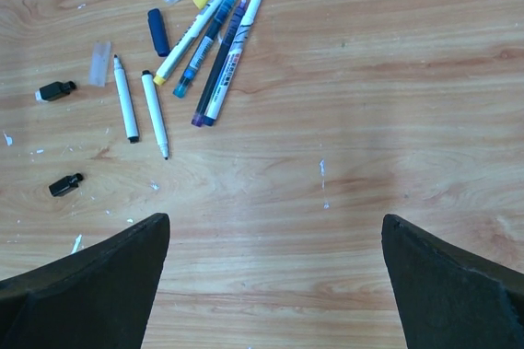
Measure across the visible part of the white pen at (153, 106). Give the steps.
Physical size: about 8.4 cm
Endpoints: (145, 71), (166, 160)
Size in pixels = sqrt((166 - 145)^2 + (160 - 71)^2) = 91 px
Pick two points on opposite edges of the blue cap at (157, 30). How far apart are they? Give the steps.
Physical size: about 4.4 cm
Endpoints: (153, 9), (163, 56)
Size in pixels = sqrt((163 - 153)^2 + (56 - 9)^2) = 48 px
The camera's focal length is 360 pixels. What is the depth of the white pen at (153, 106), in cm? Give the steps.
Distance = focal length * physical size / size in pixels = 360 * 8.4 / 91 = 33.2 cm
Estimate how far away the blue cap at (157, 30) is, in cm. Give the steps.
Distance = focal length * physical size / size in pixels = 360 * 4.4 / 48 = 33.0 cm
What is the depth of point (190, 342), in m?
0.332
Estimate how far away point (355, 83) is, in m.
0.296
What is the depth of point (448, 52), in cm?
28.0
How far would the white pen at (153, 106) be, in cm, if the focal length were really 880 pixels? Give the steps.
Distance = focal length * physical size / size in pixels = 880 * 8.4 / 91 = 81.2 cm
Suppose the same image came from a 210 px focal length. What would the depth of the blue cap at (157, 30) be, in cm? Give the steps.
Distance = focal length * physical size / size in pixels = 210 * 4.4 / 48 = 19.3 cm
